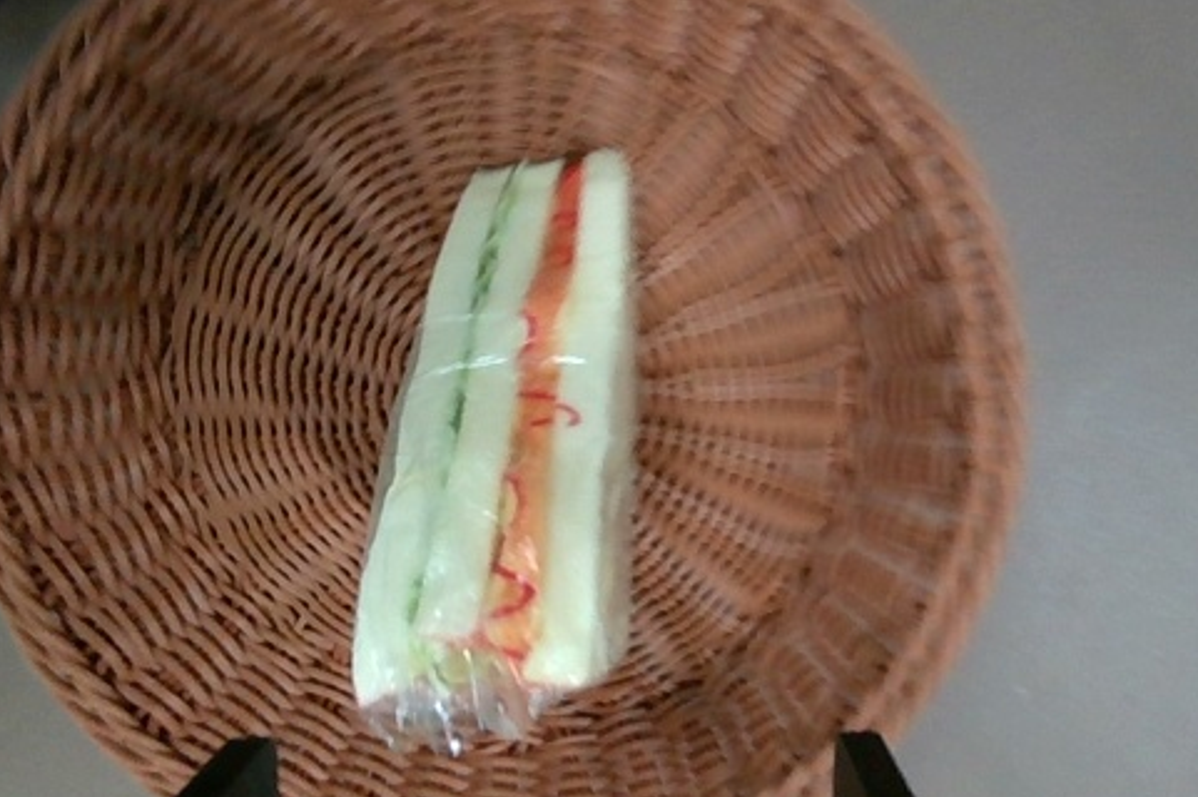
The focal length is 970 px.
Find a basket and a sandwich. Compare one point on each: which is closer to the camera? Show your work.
Basket: at (850, 255), depth ≈ 28.7 cm
Sandwich: at (514, 466), depth ≈ 23.6 cm
Comparison: 23.6 < 28.7
Closer to the camera: sandwich
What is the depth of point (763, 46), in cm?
26.9
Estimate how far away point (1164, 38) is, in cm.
30.0
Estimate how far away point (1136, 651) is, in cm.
32.4
